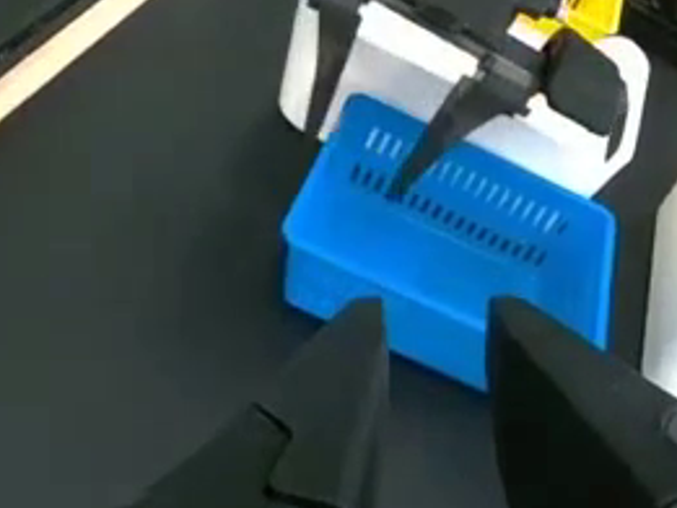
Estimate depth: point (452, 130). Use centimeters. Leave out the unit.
39.4
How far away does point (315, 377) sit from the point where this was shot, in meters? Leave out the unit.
0.082
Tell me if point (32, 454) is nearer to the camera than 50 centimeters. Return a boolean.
true
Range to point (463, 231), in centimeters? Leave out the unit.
47.8
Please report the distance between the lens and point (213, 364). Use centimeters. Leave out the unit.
38.8
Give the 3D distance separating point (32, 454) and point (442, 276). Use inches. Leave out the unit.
8.7
